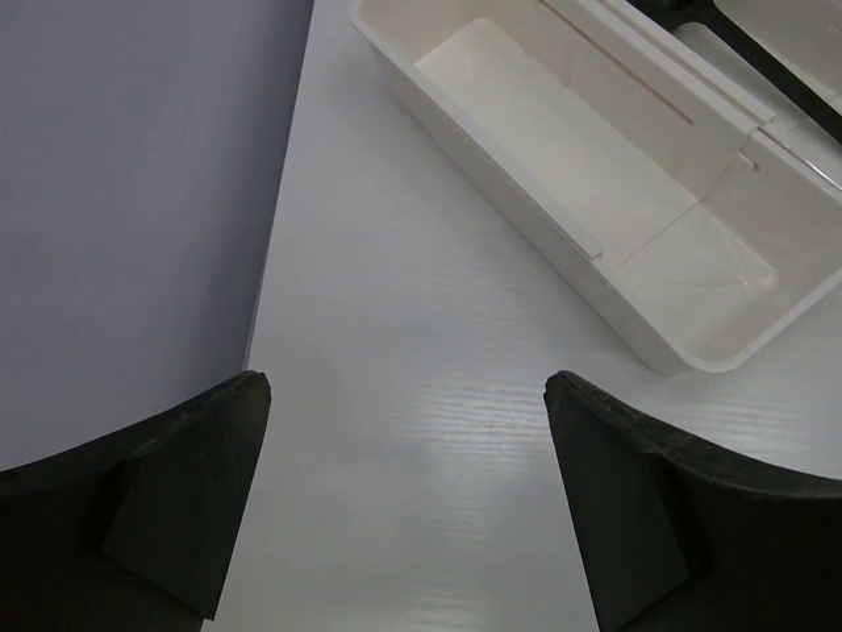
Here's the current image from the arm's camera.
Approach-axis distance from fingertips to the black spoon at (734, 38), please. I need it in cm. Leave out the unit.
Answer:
21
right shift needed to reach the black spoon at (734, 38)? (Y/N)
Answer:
Y
